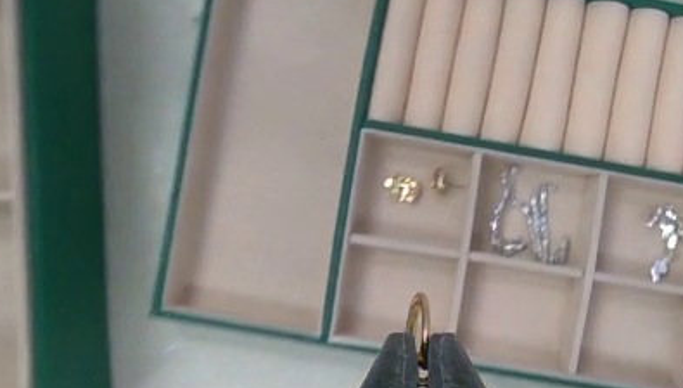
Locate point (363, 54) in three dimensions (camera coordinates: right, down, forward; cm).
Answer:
(1.0, -5.6, 31.3)

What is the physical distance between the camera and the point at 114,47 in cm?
32.7

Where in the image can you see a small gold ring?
[419,316]

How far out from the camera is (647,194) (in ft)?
0.974

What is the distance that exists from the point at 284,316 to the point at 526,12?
0.154 meters

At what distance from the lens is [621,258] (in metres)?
0.297

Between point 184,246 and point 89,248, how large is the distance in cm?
3.6

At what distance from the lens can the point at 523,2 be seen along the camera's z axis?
0.293m

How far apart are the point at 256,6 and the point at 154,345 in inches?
5.70

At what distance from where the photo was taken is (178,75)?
1.062 ft

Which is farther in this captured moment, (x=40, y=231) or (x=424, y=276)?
(x=424, y=276)

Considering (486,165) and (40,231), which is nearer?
(40,231)

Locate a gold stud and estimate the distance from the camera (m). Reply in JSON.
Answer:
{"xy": [402, 186], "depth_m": 0.304}

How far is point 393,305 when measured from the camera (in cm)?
30.4

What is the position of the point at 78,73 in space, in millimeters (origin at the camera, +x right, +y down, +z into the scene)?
(-99, -45, 305)

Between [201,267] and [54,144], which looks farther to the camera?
[201,267]

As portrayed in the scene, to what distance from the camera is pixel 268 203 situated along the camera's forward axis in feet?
1.026

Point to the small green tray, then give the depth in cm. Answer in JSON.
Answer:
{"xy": [272, 139], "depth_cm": 31.4}

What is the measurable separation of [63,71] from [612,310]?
0.753 feet

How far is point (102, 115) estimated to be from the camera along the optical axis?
0.325 m
